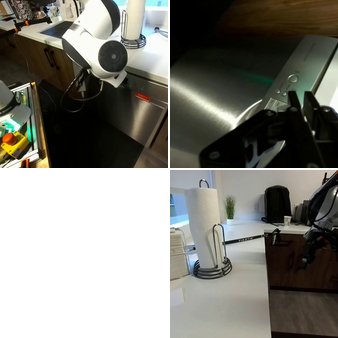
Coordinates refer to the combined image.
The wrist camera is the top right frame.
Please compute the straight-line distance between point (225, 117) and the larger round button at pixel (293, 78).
about 0.19 metres

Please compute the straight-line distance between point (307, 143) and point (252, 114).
about 0.30 metres

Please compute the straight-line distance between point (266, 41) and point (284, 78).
about 0.19 metres

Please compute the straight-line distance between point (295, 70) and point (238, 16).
about 0.53 metres

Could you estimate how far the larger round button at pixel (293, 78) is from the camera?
about 0.37 metres

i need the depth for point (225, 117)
about 0.43 metres

